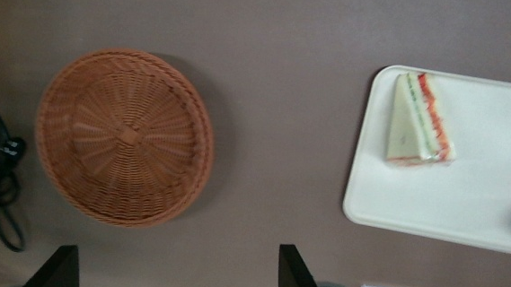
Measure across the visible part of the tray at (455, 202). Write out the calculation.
Physical size ~ 26.6 cm
Edges: (425, 235), (457, 74)
Apparent size = sqrt((457 - 425)**2 + (235 - 74)**2) = 164 px
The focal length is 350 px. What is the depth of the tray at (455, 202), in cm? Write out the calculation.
Depth = focal length * physical size / apparent size = 350 * 26.6 / 164 = 56.8 cm
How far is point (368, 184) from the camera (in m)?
0.567
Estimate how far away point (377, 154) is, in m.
0.558
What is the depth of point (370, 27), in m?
0.527
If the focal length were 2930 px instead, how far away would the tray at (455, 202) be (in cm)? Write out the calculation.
Depth = focal length * physical size / apparent size = 2930 * 26.6 / 164 = 475.2 cm
